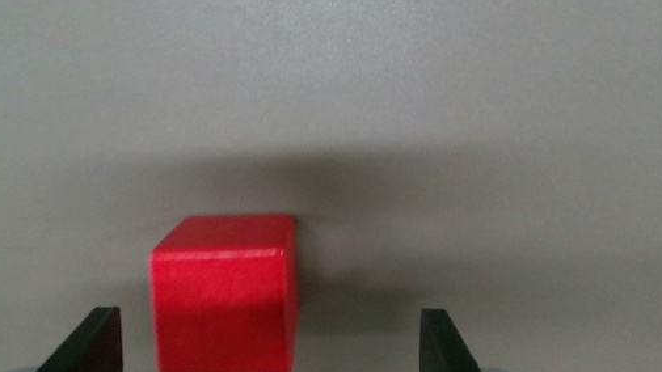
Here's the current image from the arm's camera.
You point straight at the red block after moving 0.02 m to the left and 0.01 m up.
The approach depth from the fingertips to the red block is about 0.02 m.
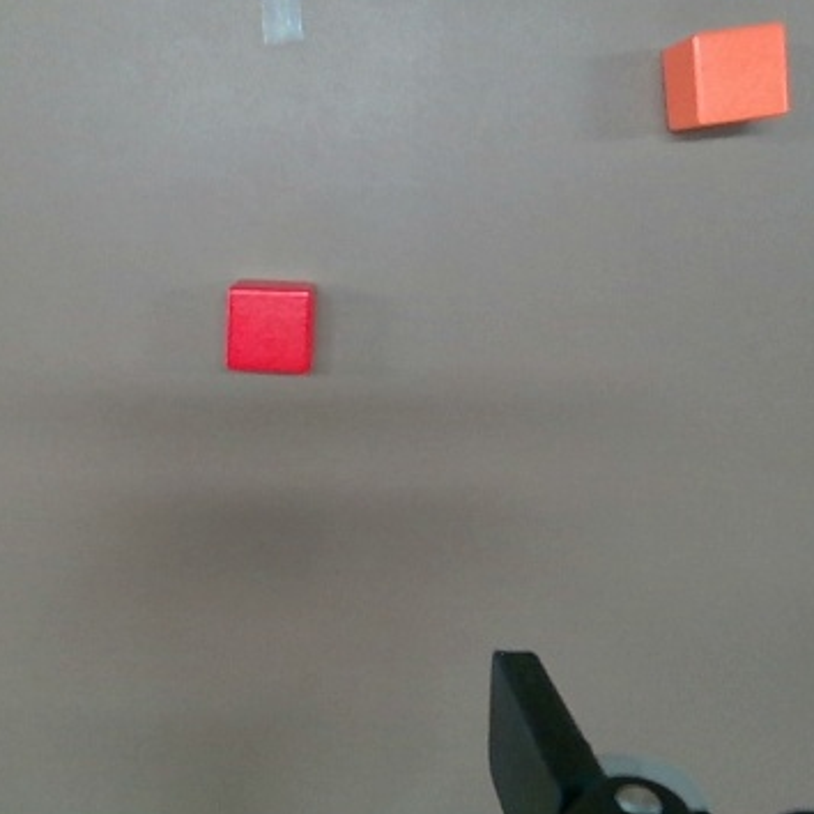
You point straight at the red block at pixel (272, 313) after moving 0.00 m to the right and 0.04 m up.
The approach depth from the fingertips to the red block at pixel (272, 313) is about 0.36 m.
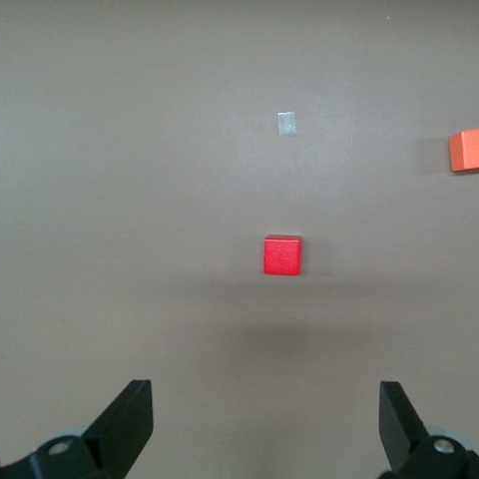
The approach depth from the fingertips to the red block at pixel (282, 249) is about 0.36 m.
